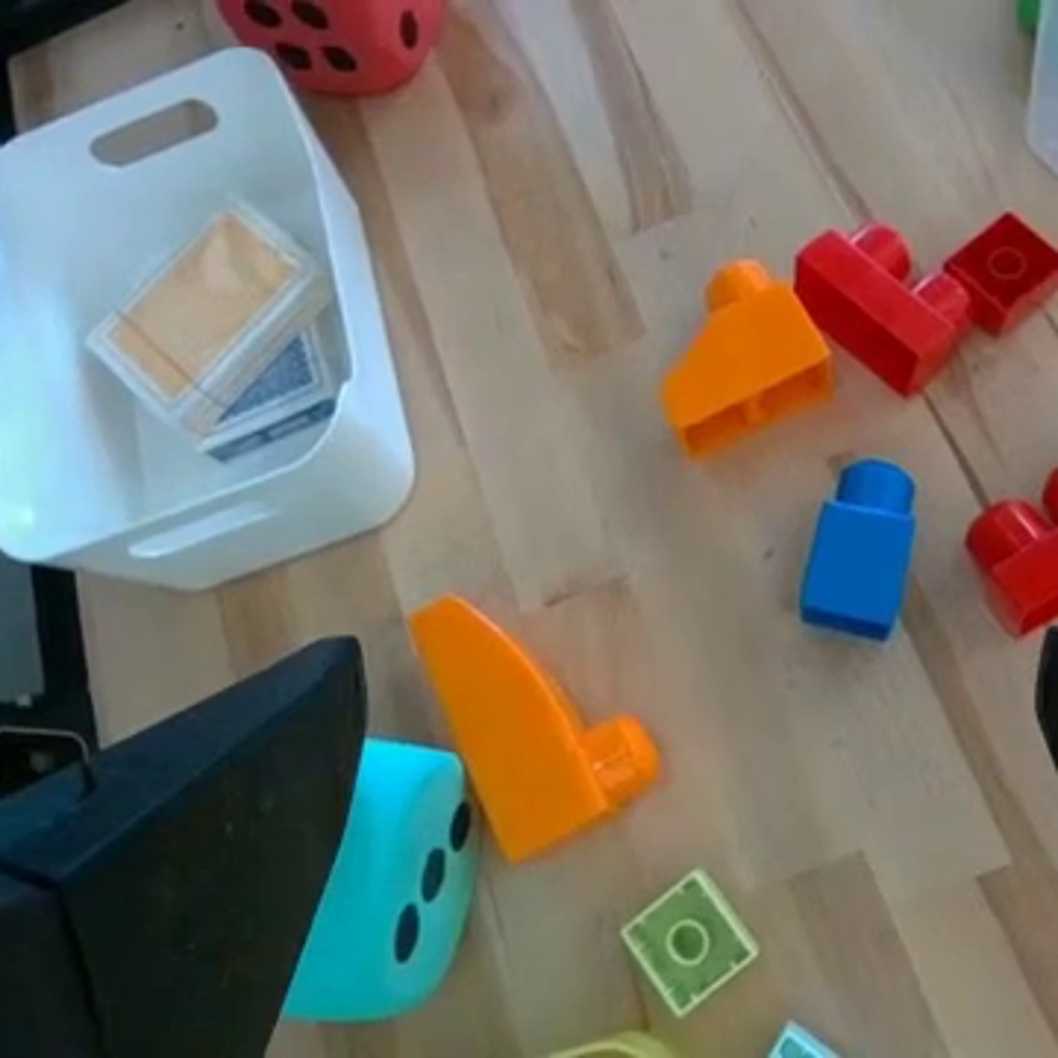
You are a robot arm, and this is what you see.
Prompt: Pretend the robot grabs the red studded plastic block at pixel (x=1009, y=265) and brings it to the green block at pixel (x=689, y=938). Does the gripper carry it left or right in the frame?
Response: Left

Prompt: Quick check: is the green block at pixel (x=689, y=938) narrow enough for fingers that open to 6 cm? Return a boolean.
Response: True

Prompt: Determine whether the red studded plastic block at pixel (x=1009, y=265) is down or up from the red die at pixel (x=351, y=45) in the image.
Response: Down

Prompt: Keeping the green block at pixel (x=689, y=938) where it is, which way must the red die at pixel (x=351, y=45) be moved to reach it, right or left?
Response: Right

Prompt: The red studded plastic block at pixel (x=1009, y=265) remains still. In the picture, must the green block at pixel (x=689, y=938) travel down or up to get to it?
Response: Up

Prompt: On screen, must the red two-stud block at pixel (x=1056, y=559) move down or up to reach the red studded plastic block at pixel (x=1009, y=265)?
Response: Up

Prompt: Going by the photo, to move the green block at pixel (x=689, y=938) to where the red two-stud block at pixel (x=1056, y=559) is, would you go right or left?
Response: Right

